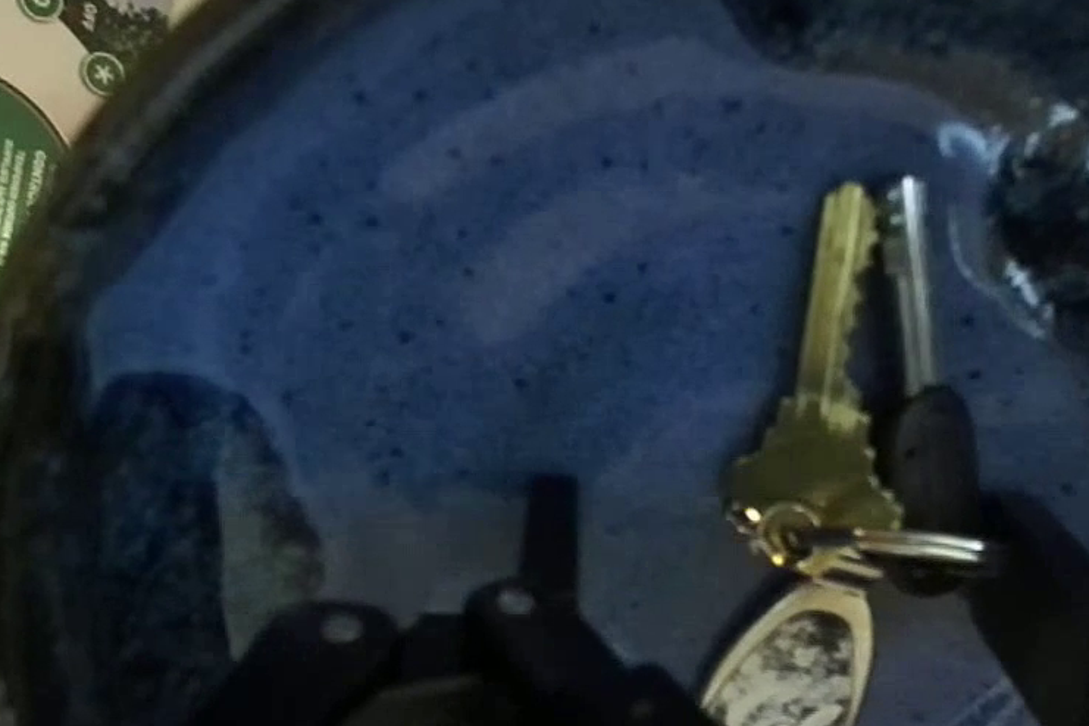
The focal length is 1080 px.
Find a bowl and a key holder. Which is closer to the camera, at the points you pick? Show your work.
Bowl: at (543, 181), depth ≈ 13.6 cm
Key holder: at (792, 681), depth ≈ 17.4 cm
Comparison: 13.6 < 17.4
Closer: bowl
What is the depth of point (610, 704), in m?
0.10
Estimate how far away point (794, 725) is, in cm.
17.6
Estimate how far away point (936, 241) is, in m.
0.14
